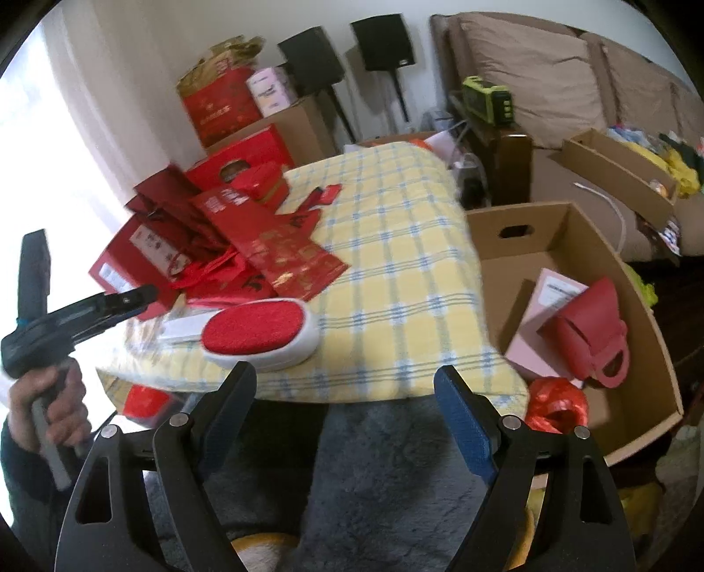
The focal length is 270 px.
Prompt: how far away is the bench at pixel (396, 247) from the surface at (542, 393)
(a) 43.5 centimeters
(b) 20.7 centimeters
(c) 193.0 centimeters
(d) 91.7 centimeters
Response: (b) 20.7 centimeters

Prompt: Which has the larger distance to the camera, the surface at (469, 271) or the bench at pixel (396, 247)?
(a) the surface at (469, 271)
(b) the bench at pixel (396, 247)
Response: (b) the bench at pixel (396, 247)

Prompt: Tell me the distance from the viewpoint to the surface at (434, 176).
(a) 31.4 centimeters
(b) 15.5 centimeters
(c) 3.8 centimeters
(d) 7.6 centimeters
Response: (a) 31.4 centimeters

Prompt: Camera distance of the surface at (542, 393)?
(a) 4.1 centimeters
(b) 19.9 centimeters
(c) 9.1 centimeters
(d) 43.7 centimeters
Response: (b) 19.9 centimeters

